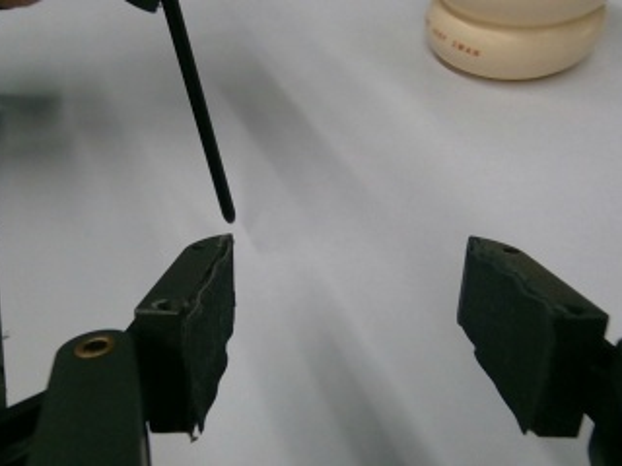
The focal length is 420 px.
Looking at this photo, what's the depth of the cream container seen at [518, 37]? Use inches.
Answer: approximately 9.1 inches
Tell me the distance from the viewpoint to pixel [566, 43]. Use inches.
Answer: approximately 9.2 inches
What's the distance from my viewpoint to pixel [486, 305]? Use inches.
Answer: approximately 3.5 inches
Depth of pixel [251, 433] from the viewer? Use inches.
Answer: approximately 6.0 inches
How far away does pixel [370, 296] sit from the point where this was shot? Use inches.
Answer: approximately 7.1 inches
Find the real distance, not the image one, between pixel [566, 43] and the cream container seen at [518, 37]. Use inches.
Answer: approximately 1.1 inches
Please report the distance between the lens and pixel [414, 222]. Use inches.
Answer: approximately 7.9 inches
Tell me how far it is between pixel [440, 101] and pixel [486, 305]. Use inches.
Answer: approximately 7.5 inches
